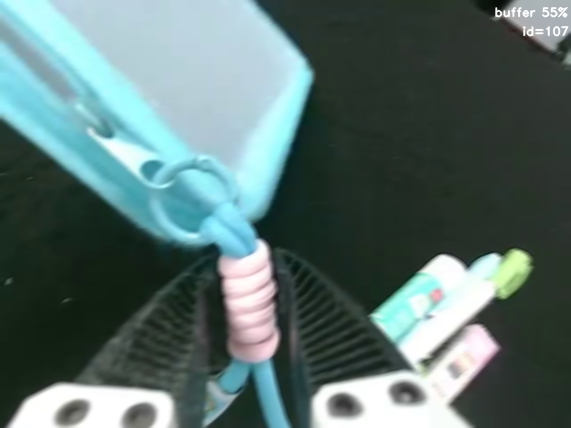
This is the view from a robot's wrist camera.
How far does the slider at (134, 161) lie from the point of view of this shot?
Estimated at 4.1 inches.
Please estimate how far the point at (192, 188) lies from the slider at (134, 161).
Around 0.7 inches, point to point.
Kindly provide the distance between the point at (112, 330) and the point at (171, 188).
About 4.9 inches, straight-line.
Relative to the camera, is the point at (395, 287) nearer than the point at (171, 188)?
no
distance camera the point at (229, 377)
5.6 inches from the camera.
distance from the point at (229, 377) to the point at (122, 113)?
Looks like 3.7 inches.
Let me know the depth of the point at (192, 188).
The camera is 4.5 inches from the point at (192, 188).
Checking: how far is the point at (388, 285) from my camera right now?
It's about 9.9 inches away.
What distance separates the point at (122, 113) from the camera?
Around 4.0 inches.
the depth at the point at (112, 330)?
Close to 8.0 inches.
